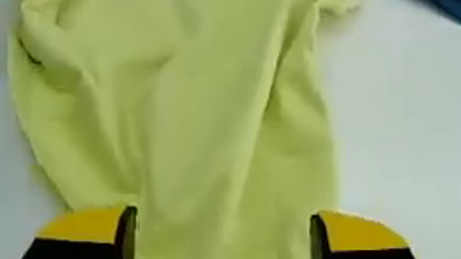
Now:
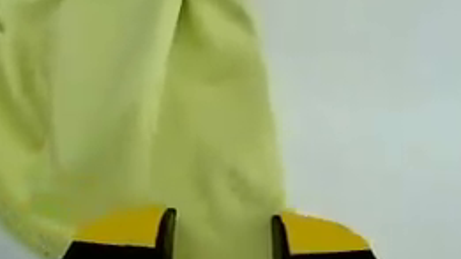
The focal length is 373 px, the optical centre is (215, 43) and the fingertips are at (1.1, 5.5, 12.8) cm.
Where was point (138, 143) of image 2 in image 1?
[226, 204]
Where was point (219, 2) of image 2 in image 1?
[299, 89]
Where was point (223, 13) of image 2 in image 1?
[301, 98]
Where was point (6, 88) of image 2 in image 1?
[103, 144]
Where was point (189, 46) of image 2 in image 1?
[272, 124]
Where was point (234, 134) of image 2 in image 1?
[306, 196]
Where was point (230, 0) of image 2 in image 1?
[309, 88]
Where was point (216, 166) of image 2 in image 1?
[290, 223]
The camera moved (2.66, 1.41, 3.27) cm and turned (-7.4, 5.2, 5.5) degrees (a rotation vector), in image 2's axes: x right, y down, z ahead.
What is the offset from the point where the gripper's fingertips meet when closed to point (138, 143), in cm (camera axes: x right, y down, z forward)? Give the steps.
Same point in image 1: (226, 204)
Lens distortion: significant, but it mostly cancels in the depth
With the camera's turn undone = (226, 204) rotated by (7.4, -5.2, -5.5) degrees = (205, 149)
Shift in x = 205 - 138 = 67 px
Pixels from centre = 205 - 215 = -10 px
Depth = (focal length * move right - pixels from centre * move ahead) / shift = (373 * 2.66 - (-10) * 3.27) / 67 = (992.18 - (-32.7)) / 67 = 1024.88 / 67 = 15.3 cm
Right of the camera: about -3.2 cm
Down from the camera: about 4.3 cm
Offset = (right, down, depth) - fingertips = (-3.2, 4.3, 15.3) - (1.1, 5.5, 12.8) = (-4.3, -1.2, 2.5) cm
Is that point where the fingertips would close? no
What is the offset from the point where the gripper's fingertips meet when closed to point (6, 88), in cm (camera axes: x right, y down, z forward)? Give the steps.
Same point in image 1: (103, 144)
Lens distortion: too large to triangulate
Depth: about 16.5 cm
Right of the camera: about -10.5 cm
Down from the camera: about 2.3 cm
Offset = (right, down, depth) - fingertips = (-10.5, 2.3, 16.5) - (1.1, 5.5, 12.8) = (-11.6, -3.2, 3.7) cm
Is that point where the fingertips would close? no
